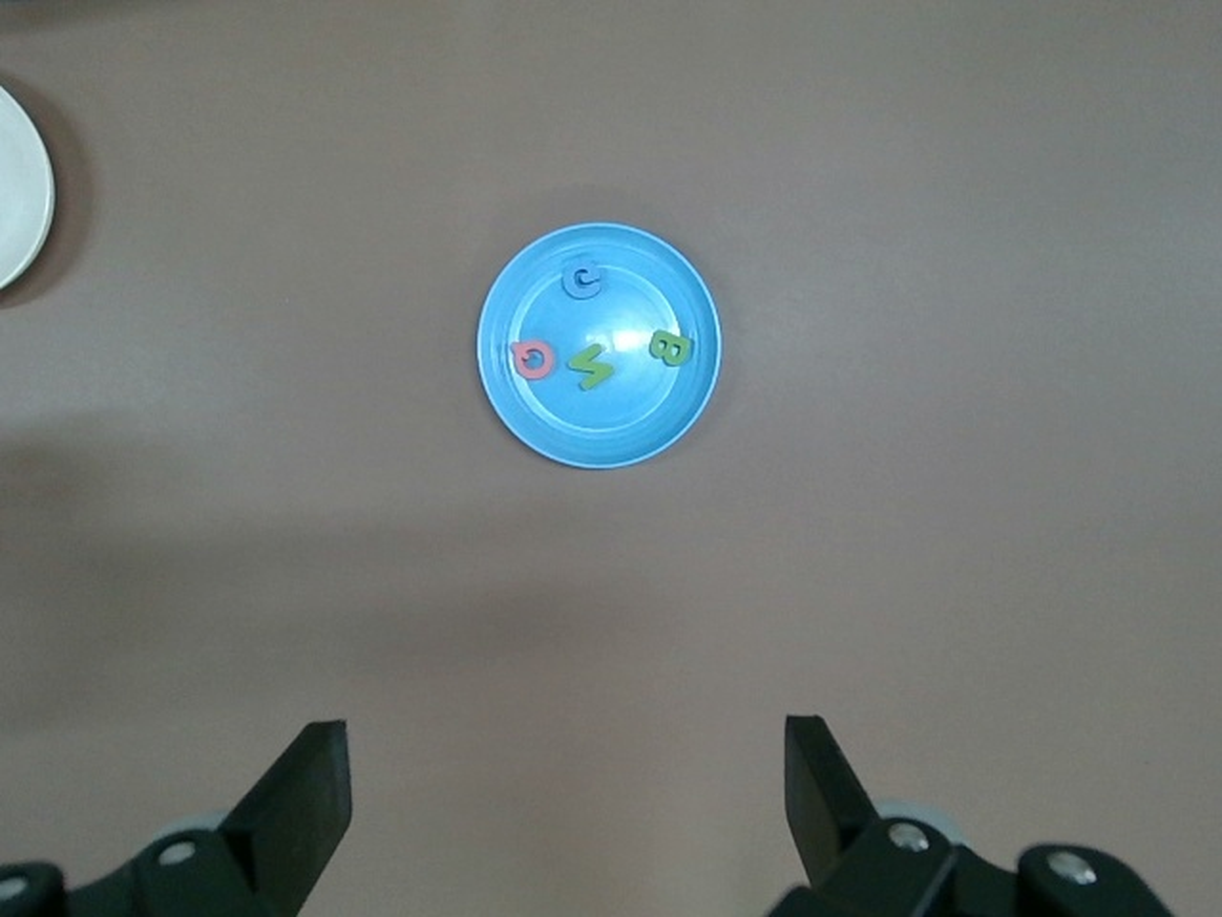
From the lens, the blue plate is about 62.1 cm away.
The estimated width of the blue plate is 20.0 cm.
